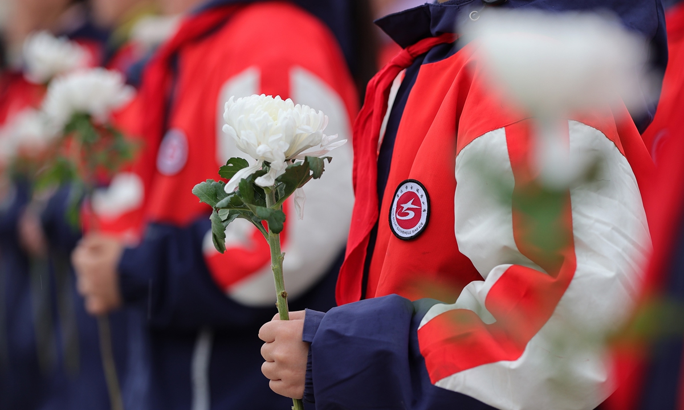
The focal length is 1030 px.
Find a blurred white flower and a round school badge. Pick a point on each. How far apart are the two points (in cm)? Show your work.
Blurred white flower: pixel (561, 74), depth ≈ 63.6 cm
Round school badge: pixel (409, 209), depth ≈ 105.6 cm
Offset across the image ≈ 10.9 cm
Depth offset = 105.6 - 63.6 = 42.0 cm
Straight-line distance = √(offset across the image² + depth offset²) = √(10.9² + 42.0²) = 43.4 cm
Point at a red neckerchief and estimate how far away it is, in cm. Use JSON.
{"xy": [370, 166], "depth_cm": 114.4}
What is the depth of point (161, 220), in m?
1.678
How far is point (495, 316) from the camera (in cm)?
94.1
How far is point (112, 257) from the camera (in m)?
1.708
